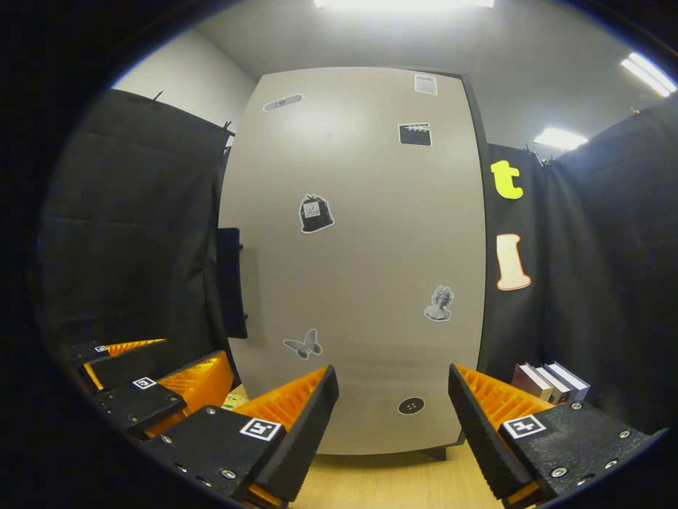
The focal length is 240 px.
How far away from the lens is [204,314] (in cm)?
74.1

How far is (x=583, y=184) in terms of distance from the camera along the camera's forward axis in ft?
1.949

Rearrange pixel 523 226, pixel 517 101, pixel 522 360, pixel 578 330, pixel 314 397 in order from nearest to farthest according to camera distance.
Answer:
pixel 314 397 → pixel 578 330 → pixel 522 360 → pixel 523 226 → pixel 517 101

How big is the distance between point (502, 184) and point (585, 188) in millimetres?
445

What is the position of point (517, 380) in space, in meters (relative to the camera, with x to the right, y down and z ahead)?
(0.403, 0.346, 0.369)

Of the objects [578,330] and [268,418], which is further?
[578,330]

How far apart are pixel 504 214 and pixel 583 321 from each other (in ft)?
2.190

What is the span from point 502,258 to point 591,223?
474 millimetres

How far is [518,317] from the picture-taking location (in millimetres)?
744

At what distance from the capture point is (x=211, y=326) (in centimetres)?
74.9

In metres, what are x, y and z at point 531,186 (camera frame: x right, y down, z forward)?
(0.982, -0.433, 0.901)

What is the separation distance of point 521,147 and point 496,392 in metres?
1.573

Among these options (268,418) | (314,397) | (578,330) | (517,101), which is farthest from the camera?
(517,101)

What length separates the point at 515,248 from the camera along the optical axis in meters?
0.839

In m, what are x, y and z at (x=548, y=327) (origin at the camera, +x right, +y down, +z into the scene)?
(0.853, 0.349, 0.664)

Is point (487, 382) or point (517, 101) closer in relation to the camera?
point (487, 382)

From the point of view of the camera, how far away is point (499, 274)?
82.5 centimetres

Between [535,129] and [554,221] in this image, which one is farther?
[535,129]

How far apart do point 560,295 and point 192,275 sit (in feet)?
4.727

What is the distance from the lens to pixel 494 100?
1.118m

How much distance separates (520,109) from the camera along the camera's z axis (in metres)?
1.053

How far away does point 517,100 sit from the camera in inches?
42.16

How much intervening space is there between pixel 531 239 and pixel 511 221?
138mm
